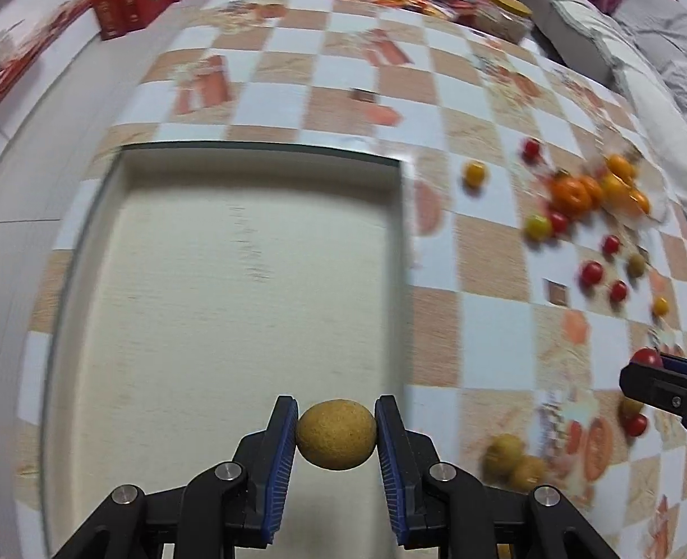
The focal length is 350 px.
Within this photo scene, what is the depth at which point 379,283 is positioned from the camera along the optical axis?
8.81 inches

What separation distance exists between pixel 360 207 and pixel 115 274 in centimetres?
17.9

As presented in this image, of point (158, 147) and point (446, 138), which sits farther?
point (446, 138)

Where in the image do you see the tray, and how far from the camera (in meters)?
[233, 293], 0.207 meters

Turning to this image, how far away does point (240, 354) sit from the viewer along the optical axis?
19.3 cm

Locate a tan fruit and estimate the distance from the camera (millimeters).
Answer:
(336, 435), 100 millimeters

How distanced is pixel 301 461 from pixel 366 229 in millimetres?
155

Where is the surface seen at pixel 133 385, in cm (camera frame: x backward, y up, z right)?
(-17.7, -6.2, -12.9)

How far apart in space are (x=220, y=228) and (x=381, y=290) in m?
0.115

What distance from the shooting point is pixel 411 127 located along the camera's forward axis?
28.9 cm

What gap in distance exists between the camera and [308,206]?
0.237 metres

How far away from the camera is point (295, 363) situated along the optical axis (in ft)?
0.643

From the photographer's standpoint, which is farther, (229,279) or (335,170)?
(335,170)

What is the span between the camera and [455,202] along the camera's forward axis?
0.855 ft

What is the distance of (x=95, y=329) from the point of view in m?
0.186

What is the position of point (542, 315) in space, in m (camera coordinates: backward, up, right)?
(-0.234, -0.024, 0.153)

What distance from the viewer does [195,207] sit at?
0.227 m

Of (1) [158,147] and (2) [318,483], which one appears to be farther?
(1) [158,147]

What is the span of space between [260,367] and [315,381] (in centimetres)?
3.3
